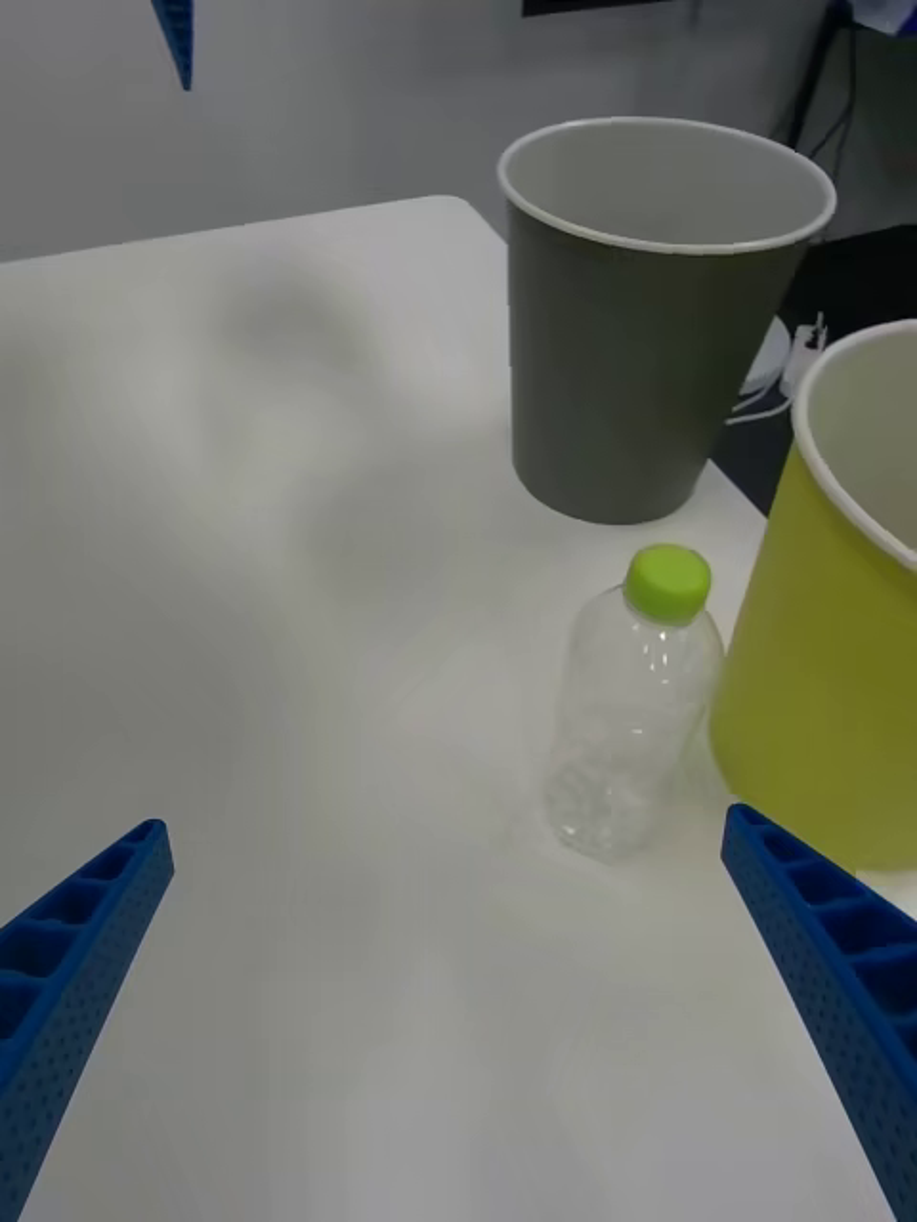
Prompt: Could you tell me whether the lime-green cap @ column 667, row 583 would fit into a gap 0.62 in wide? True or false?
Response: False.

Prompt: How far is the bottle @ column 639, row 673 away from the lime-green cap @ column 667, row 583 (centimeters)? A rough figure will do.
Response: Close to 4 cm.

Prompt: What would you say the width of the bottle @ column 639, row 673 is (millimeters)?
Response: About 60 mm.

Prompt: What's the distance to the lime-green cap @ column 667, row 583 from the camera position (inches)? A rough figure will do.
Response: 11 in.

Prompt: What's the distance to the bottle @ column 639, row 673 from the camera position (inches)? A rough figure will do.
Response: The bottle @ column 639, row 673 sits about 12 in away.

